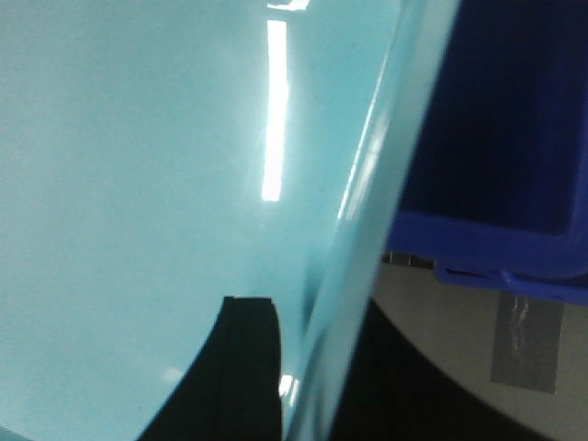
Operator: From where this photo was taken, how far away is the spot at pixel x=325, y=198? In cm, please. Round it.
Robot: It's roughly 16 centimetres from the lens.
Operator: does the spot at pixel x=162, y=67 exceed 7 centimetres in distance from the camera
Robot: Yes.
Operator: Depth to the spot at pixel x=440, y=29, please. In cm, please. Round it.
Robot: Looks like 10 centimetres.
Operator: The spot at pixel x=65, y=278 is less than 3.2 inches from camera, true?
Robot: No.
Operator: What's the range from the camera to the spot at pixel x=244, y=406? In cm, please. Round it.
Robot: Estimated at 7 centimetres.
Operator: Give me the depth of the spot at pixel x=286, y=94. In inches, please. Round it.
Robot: I'd say 6 inches.
